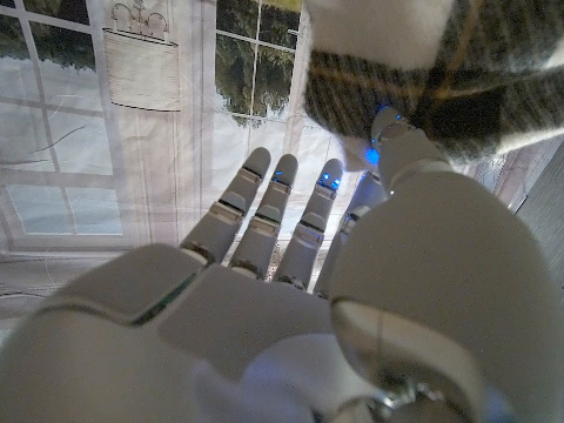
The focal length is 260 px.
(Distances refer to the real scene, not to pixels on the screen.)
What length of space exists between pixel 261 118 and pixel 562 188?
77.31 inches

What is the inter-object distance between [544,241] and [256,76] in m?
2.037

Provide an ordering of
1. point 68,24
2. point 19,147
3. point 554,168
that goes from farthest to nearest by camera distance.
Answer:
point 554,168
point 19,147
point 68,24

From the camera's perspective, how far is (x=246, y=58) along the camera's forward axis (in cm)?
52.8

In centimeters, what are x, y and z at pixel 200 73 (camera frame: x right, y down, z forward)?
(-15.2, -24.1, 52.4)

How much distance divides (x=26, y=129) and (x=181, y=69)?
0.286 m

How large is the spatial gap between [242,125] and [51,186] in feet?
1.272

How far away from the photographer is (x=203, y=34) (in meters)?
0.498

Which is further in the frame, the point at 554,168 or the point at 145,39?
the point at 554,168

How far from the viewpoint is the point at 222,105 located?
0.557 m

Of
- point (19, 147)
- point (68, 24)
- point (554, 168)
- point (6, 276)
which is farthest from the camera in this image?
point (554, 168)

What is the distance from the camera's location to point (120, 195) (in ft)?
1.969

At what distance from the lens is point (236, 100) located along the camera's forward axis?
55.9 centimetres

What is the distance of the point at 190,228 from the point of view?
2.191 feet

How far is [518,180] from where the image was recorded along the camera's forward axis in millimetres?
829

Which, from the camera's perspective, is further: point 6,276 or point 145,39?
point 6,276

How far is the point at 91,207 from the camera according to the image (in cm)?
59.8

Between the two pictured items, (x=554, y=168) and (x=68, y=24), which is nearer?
(x=68, y=24)

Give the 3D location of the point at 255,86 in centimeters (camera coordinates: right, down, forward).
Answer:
(-5.1, -23.6, 55.3)

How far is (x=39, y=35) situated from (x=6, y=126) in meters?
0.159

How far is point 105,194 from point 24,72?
21.5cm

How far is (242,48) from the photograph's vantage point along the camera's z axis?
0.521 metres

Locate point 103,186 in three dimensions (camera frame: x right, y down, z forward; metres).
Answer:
(-0.363, -0.047, 0.584)
